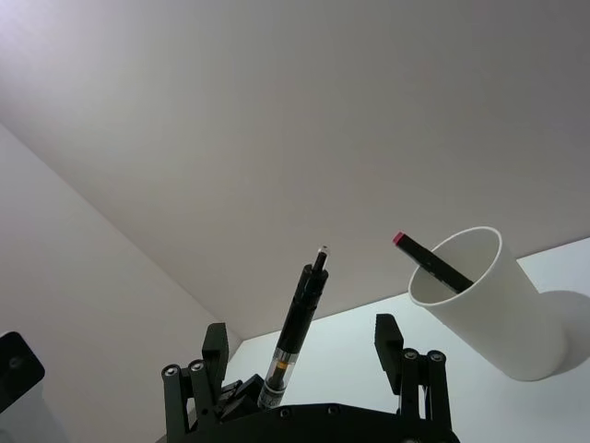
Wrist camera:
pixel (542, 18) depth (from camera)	0.281 meters
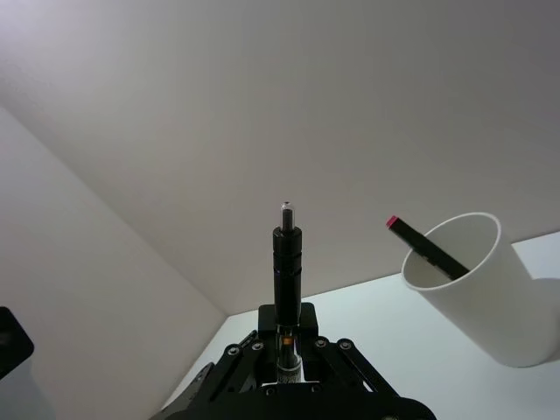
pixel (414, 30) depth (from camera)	0.317 meters
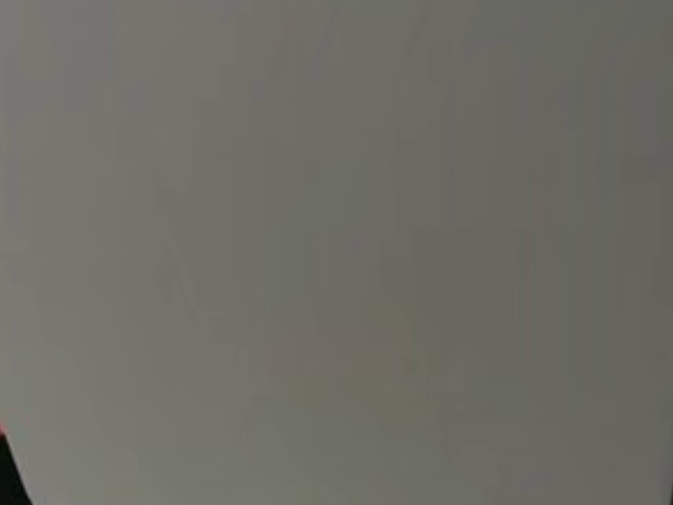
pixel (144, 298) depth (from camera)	0.382 meters
